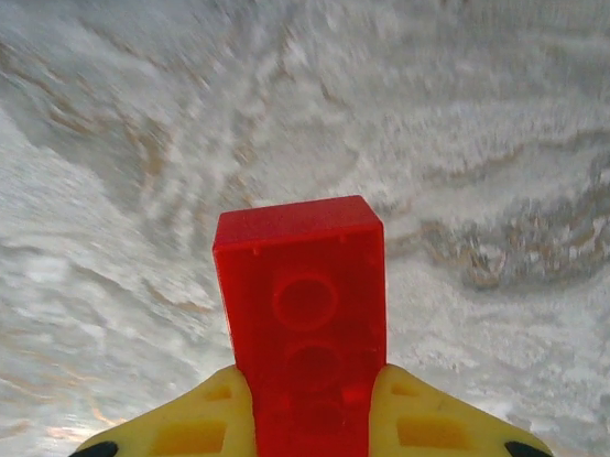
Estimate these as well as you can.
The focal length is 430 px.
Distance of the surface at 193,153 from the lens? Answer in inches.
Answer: Estimated at 9.0 inches.
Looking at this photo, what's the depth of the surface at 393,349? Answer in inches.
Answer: Estimated at 8.9 inches.
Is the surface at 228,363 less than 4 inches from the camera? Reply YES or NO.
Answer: NO
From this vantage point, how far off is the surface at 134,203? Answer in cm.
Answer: Roughly 23.1 centimetres.
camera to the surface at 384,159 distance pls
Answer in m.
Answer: Around 0.225 metres.
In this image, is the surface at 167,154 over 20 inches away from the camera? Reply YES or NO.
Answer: NO
